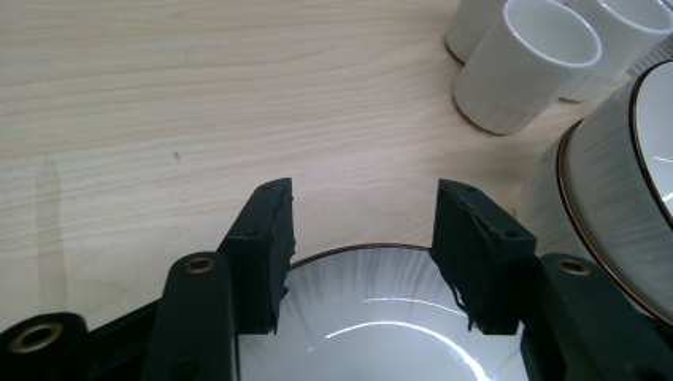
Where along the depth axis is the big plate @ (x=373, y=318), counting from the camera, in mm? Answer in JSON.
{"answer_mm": 153}
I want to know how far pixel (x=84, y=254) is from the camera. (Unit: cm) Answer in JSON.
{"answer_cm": 15.7}
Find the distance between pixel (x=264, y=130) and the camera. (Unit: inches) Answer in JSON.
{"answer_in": 8.2}
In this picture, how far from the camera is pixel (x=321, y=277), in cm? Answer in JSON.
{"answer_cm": 13.9}
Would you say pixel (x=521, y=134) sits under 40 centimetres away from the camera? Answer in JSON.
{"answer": true}
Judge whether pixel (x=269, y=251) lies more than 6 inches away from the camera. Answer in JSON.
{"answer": false}
